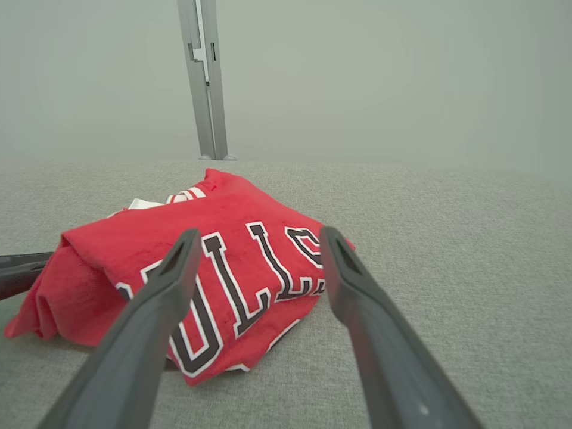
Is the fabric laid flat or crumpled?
The fabric is crumpled and loosely folded over.

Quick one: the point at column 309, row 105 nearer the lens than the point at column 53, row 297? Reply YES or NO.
NO

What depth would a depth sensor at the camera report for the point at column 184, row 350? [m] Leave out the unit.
0.145

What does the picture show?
A red garment with white and black lettering lies bunched up on a grey surface, with two gripper fingers in front and a metal post behind.

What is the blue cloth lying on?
The cloth is red, on a grey surface.

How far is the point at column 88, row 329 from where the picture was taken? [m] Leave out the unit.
0.160

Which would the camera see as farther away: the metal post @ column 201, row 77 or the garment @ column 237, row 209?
metal post

